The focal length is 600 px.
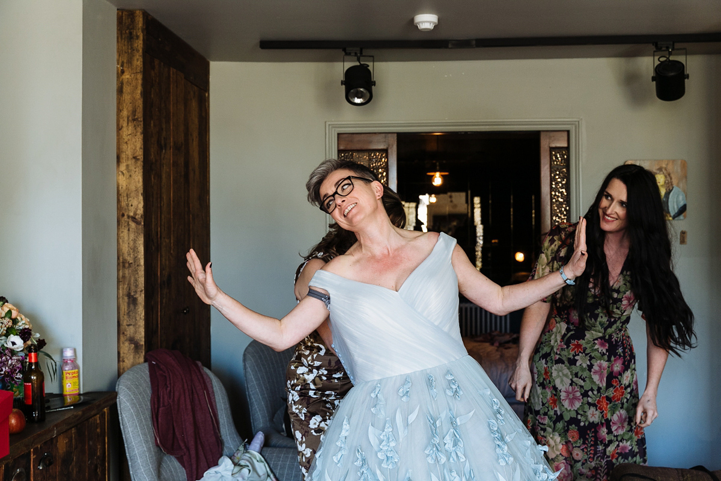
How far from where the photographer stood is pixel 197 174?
3.97 m

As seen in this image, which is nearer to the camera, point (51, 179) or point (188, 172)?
point (51, 179)

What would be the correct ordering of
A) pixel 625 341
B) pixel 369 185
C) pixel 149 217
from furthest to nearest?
pixel 149 217 > pixel 625 341 > pixel 369 185

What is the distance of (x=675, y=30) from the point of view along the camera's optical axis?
140 inches

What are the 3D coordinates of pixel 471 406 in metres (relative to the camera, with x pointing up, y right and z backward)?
(-0.40, 0.27, -1.44)

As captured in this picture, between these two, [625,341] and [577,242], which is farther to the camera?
[625,341]

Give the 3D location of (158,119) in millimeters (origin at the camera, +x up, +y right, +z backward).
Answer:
(661, -1110, -3297)

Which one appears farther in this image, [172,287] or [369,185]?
[172,287]

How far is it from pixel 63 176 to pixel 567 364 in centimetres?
224

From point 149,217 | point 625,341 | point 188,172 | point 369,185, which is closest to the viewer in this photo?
point 369,185

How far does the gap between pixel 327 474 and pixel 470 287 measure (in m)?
0.64

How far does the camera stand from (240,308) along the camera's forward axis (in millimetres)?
1515

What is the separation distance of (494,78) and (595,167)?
92 cm

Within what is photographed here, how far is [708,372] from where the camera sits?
407cm

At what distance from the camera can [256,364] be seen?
3.35 meters

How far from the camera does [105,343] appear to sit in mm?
2863

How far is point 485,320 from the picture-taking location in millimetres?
6914

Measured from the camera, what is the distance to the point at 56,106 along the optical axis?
2.63m

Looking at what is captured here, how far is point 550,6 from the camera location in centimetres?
317

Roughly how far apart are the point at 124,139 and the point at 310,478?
2200 mm

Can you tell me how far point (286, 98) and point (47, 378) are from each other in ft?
7.88

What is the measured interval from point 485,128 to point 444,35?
2.52 ft

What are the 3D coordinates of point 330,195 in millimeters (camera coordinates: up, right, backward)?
(125, -83, -1650)
